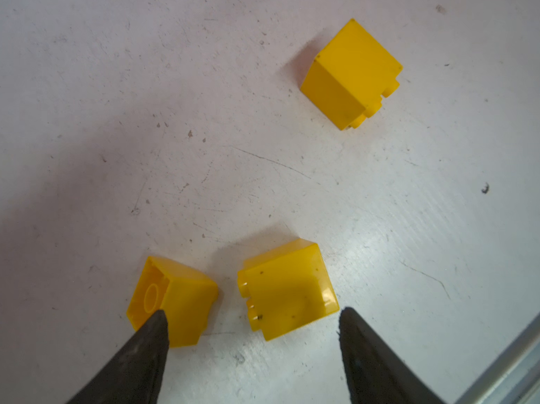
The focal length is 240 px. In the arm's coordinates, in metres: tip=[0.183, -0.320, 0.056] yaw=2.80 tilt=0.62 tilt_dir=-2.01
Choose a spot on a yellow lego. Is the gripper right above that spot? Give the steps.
Yellow lego: pixel (354, 70)
Spot straight below the gripper: (245, 310)
Error right in the image ≈ 0.058 m
Error up in the image ≈ 0.115 m
Image right, in the arm's axes = (cos(yaw), sin(yaw)) = (cos(2.80), sin(2.80)) = (-0.942, 0.335)
Image up, in the arm's axes = (-sin(yaw), cos(yaw)) = (-0.335, -0.942)
Move = error right × image right + error up × image up = 0.058 × (-0.942, 0.335) + 0.115 × (-0.335, -0.942) = (-0.093, -0.089) m
Target = tip + move = (0.183, -0.320) + (-0.093, -0.089) = (0.090, -0.409) m
Distance to move = √((-0.093)² + (-0.089)²) = 0.129 m
Lined up (within 0.02 m)? 0.129 ≥ 0.02, so no
